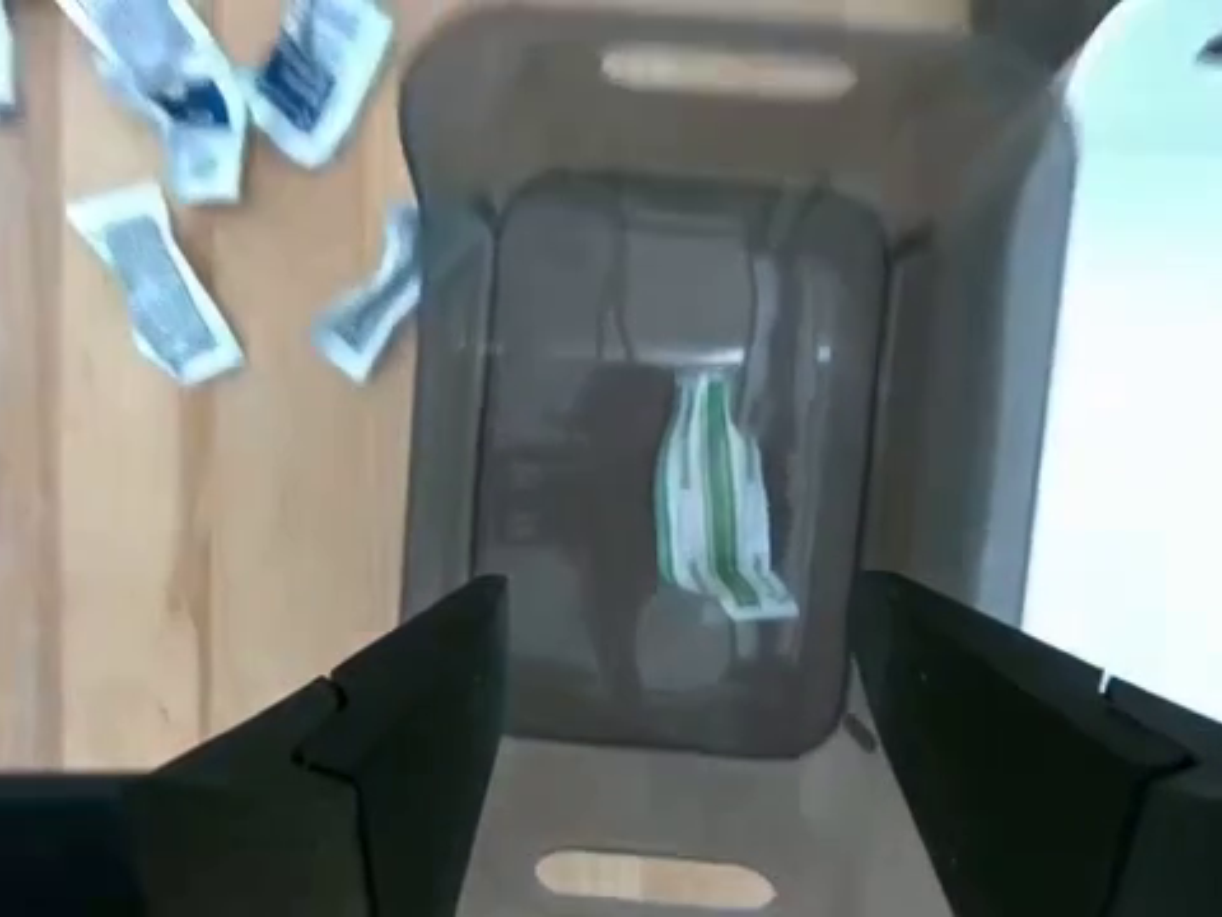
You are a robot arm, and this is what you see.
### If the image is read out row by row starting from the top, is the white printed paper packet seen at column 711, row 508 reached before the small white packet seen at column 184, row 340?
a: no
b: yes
a

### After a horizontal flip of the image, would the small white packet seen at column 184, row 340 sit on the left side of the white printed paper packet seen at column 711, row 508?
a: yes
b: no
b

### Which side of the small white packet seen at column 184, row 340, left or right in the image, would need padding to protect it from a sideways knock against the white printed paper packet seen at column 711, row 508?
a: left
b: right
b

